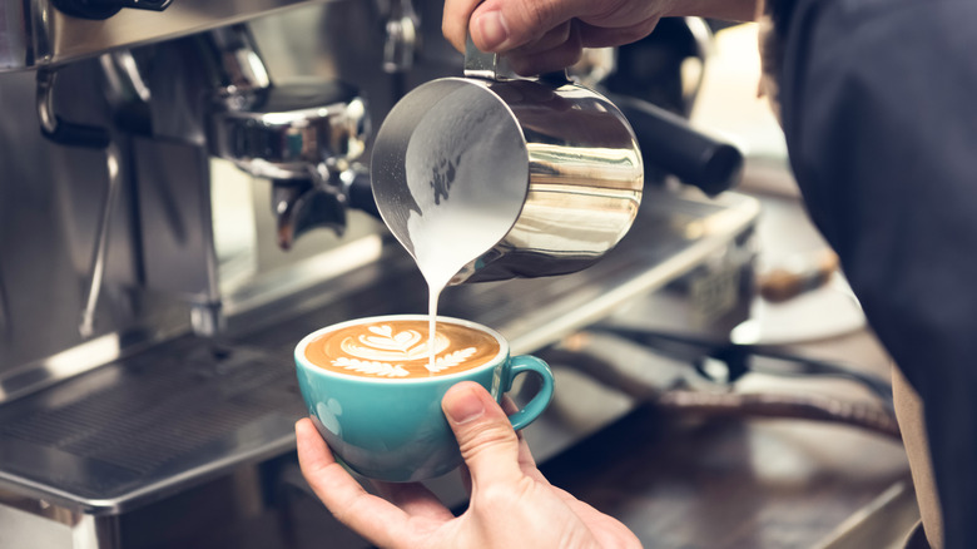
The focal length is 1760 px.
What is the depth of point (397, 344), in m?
0.83
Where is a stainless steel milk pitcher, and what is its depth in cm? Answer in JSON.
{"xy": [509, 171], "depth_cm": 82.1}
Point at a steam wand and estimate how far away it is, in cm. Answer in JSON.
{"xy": [108, 204], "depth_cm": 96.9}
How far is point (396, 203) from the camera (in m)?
0.84
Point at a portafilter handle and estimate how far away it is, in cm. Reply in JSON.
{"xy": [682, 147], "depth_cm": 100.6}
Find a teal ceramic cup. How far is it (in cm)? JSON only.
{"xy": [405, 407], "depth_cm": 77.4}
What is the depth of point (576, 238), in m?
0.81
